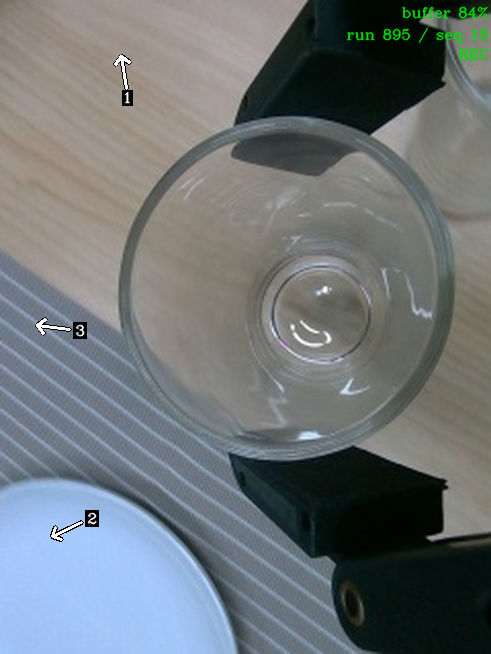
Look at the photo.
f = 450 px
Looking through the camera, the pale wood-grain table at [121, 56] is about 239mm away.
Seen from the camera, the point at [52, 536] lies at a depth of 265mm.
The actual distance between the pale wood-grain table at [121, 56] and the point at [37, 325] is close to 157mm.
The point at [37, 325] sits 265mm from the camera.
